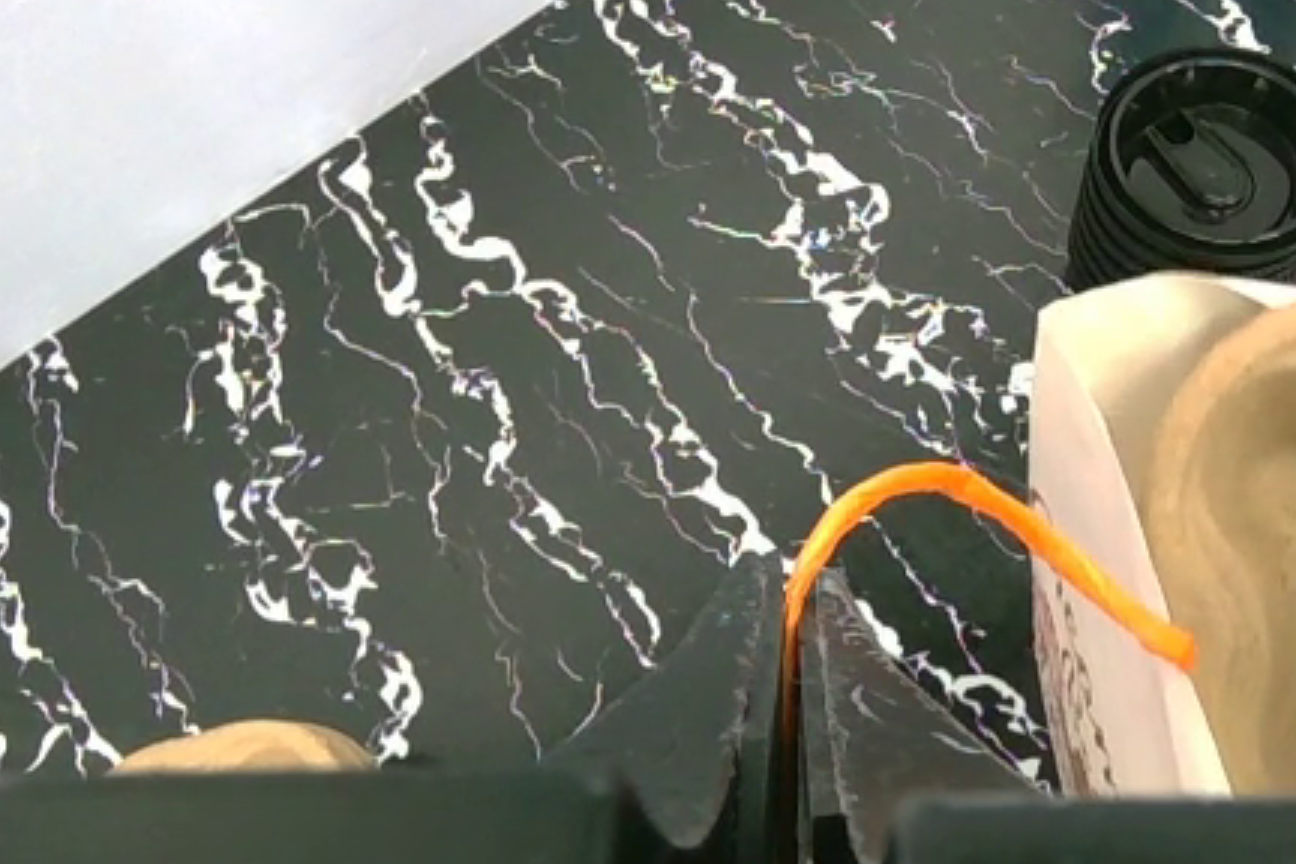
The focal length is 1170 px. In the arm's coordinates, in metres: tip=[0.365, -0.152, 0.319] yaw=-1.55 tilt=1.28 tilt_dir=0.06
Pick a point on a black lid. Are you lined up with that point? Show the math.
Black lid: pixel (1219, 151)
Spot straight below the gripper: (923, 832)
Offset right in the picture: about 0.121 m
Offset up in the picture: about 0.232 m
Picture right, in the arm's axes = (cos(yaw), sin(yaw)) = (cos(-1.55), sin(-1.55)) = (0.021, -1.000)
Picture up, in the arm's axes = (-sin(yaw), cos(yaw)) = (1.000, 0.021)
Move = offset right * picture right + offset up * picture up = 0.121 * (0.021, -1.000) + 0.232 * (1.000, 0.021) = (0.235, -0.116) m
Goal = tip + move = (0.365, -0.152) + (0.235, -0.116) = (0.600, -0.268) m
Length of the move = sqrt(0.235^2 + (-0.116)^2) = 0.262 m
Lined up (within 0.02 m)? 0.262 >= 0.02, so no
